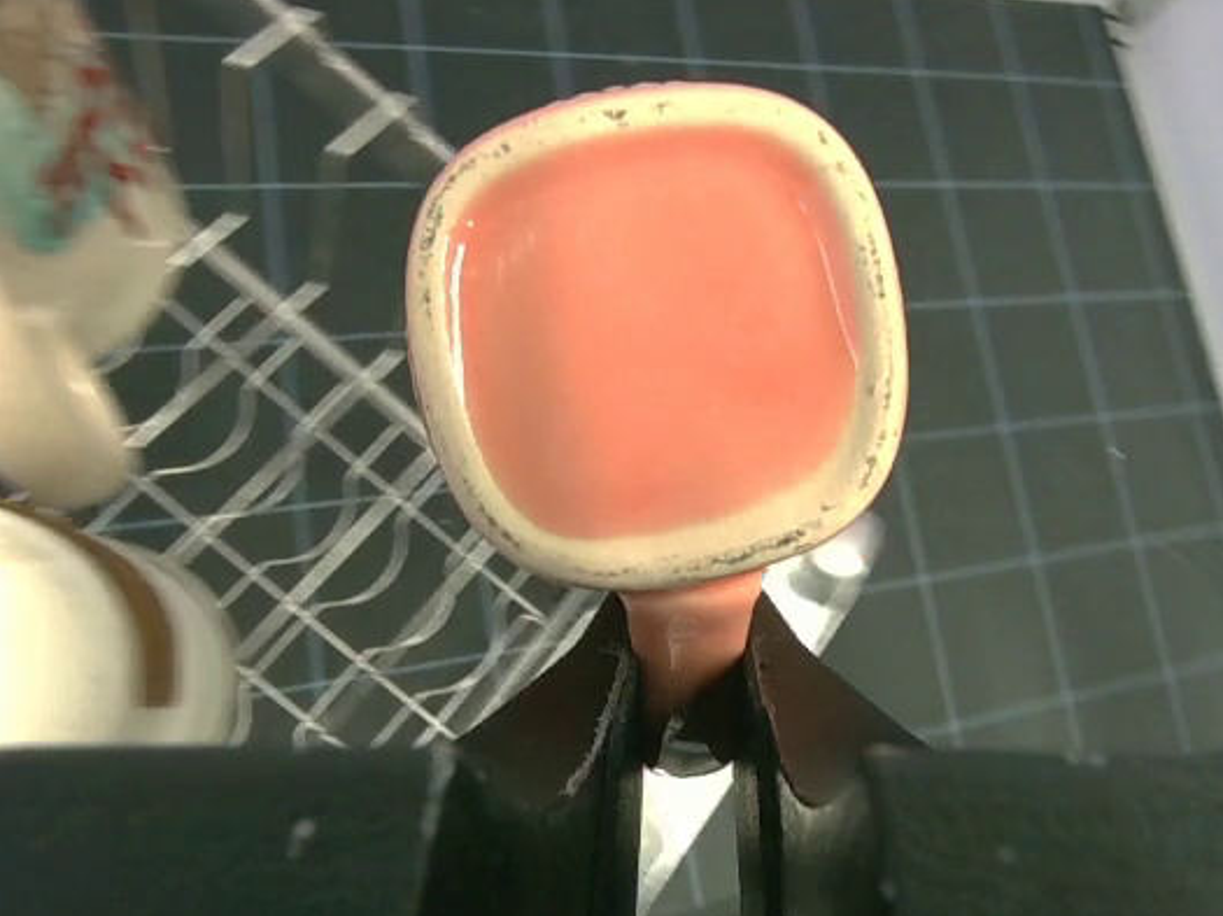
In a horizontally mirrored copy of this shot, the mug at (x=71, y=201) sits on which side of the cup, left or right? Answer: right
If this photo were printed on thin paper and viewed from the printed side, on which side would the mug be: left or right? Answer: left
